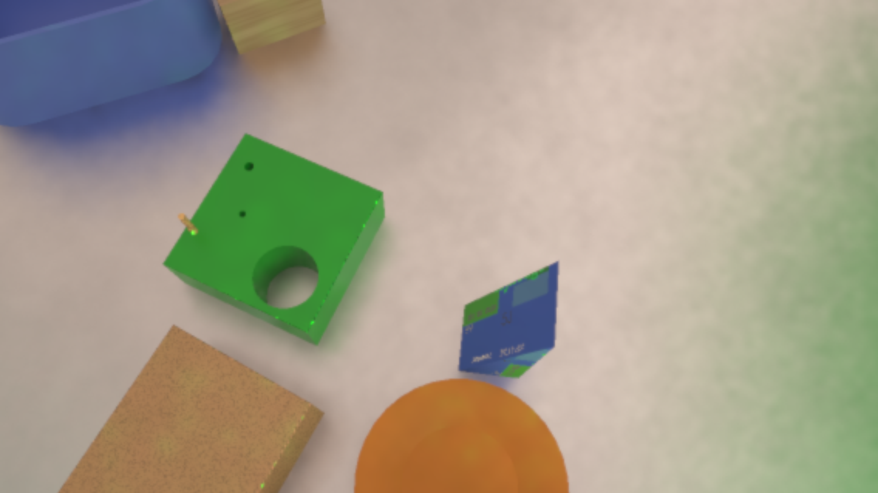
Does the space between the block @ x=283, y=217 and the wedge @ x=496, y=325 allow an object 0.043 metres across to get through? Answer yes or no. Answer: Yes.
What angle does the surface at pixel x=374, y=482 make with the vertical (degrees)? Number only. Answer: 70
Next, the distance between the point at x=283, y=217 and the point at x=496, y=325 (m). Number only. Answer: 0.168
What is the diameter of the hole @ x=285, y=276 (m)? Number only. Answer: 0.046
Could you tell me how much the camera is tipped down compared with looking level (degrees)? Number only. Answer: 68
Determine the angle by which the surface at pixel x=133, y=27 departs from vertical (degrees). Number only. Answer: 0
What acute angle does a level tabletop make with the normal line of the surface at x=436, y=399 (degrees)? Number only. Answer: 70
